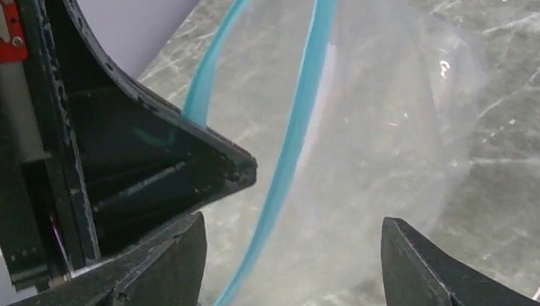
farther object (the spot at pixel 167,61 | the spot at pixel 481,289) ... spot at pixel 167,61
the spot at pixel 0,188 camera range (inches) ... 5.3
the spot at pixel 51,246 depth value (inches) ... 6.1
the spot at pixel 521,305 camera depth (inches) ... 3.0
